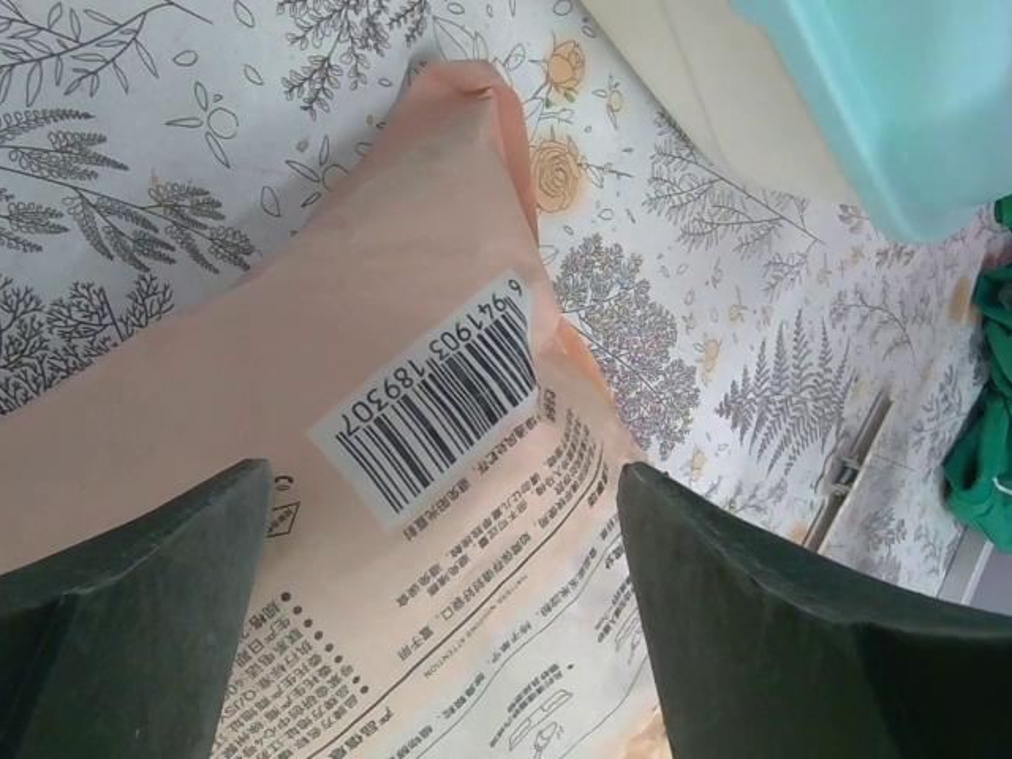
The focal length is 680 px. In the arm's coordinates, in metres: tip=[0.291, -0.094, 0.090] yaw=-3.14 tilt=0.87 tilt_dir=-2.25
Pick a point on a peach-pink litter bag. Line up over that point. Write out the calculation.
Peach-pink litter bag: at (385, 367)
Where the gripper would land: (406, 452)
Error right in the picture ≈ -0.001 m
Error up in the picture ≈ 0.019 m
Picture right, in the arm's axes = (cos(yaw), sin(yaw)) = (cos(-3.14), sin(-3.14)) = (-1.000, -0.002)
Picture up, in the arm's axes = (-sin(yaw), cos(yaw)) = (0.002, -1.000)
Move = error right · picture right + error up · picture up = -0.001 · (-1.000, -0.002) + 0.019 · (0.002, -1.000) = (0.001, -0.019) m
New position = tip + move = (0.291, -0.094) + (0.001, -0.019) = (0.292, -0.113) m
Distance to move = √(0.001² + (-0.019)²) = 0.019 m
Lined up before the move (within 0.02 m)? 0.019 < 0.02, so yes
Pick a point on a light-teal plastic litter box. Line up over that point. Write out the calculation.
Light-teal plastic litter box: at (873, 103)
Where the gripper would land: (406, 452)
Error right in the picture ≈ 0.146 m
Error up in the picture ≈ 0.089 m
Picture right, in the arm's axes = (cos(yaw), sin(yaw)) = (cos(-3.14), sin(-3.14)) = (-1.000, -0.002)
Picture up, in the arm's axes = (-sin(yaw), cos(yaw)) = (0.002, -1.000)
Move = error right · picture right + error up · picture up = 0.146 · (-1.000, -0.002) + 0.089 · (0.002, -1.000) = (-0.146, -0.089) m
New position = tip + move = (0.291, -0.094) + (-0.146, -0.089) = (0.145, -0.183) m
Distance to move = √((-0.146)² + (-0.089)²) = 0.171 m
Lined up before the move (within 0.02 m)? 0.171 ≥ 0.02, so no
